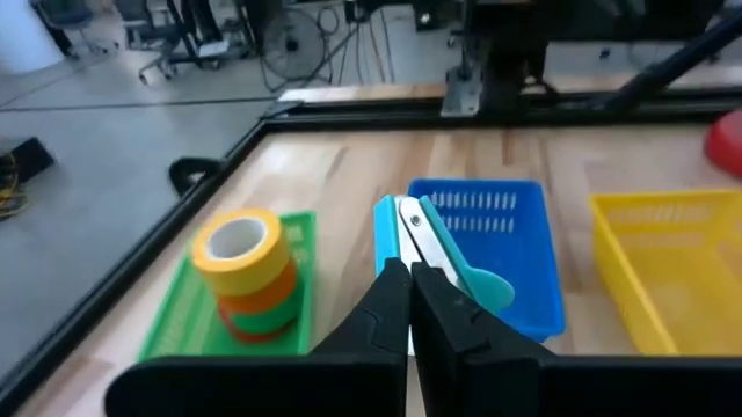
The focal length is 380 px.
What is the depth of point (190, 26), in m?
3.663
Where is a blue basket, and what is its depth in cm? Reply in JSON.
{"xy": [490, 210], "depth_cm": 34.6}
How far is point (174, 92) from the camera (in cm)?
344.7
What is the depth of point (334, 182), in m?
0.467
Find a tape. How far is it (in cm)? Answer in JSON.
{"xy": [244, 235], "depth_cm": 26.6}
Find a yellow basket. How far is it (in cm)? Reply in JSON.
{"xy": [668, 233], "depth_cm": 30.0}
